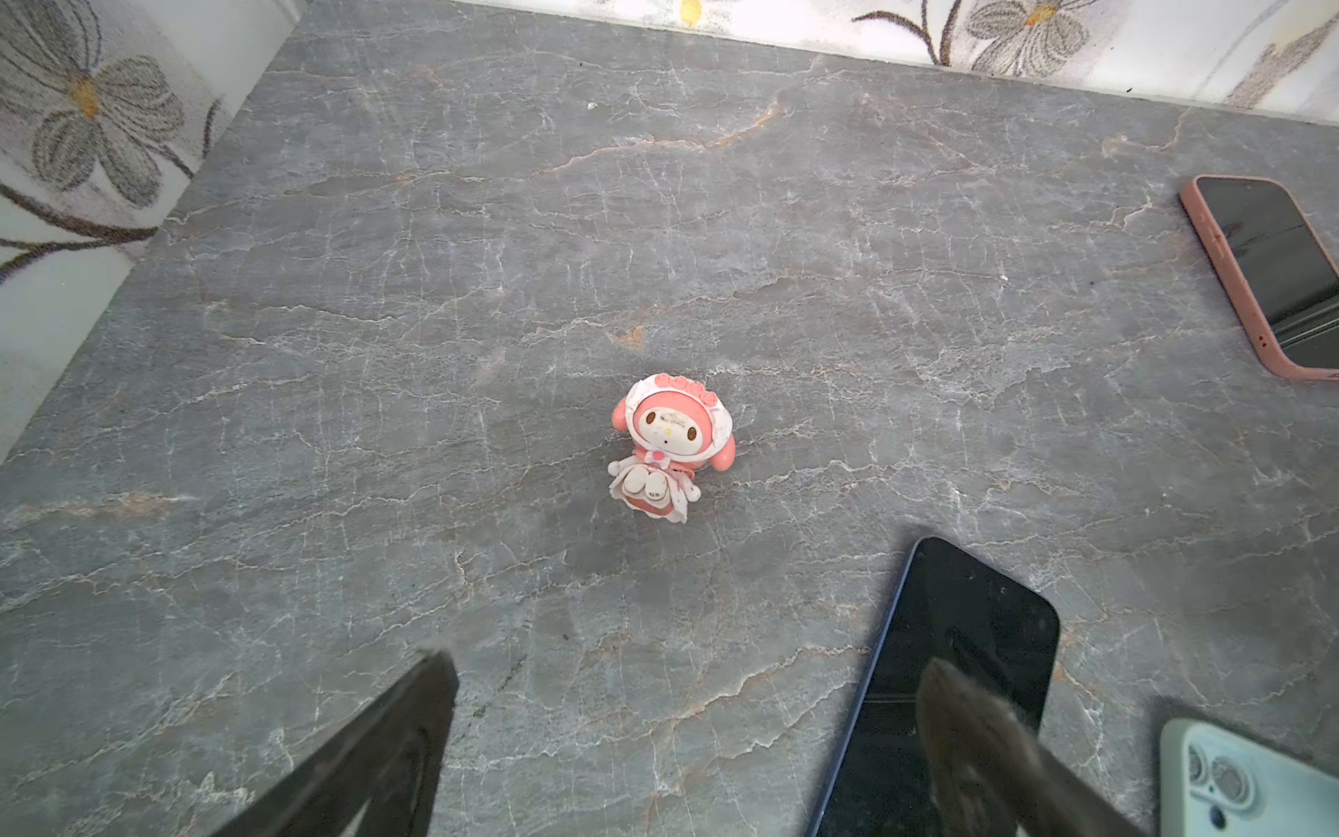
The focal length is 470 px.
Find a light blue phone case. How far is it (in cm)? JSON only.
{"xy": [1234, 789], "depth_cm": 20.2}
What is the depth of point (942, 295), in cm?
29.3
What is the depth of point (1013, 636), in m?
0.211
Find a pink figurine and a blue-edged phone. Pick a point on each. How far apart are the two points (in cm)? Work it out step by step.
Pink figurine: at (676, 420), depth ~ 20.8 cm
Blue-edged phone: at (964, 614), depth ~ 21.4 cm
Offset in the image plane ~ 15.6 cm
Depth offset = 21.4 - 20.8 = 0.6 cm
Straight-line distance = sqrt(offset in the image plane**2 + depth offset**2) = sqrt(15.6**2 + 0.6**2) = 15.6 cm
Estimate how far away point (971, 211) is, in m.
0.323
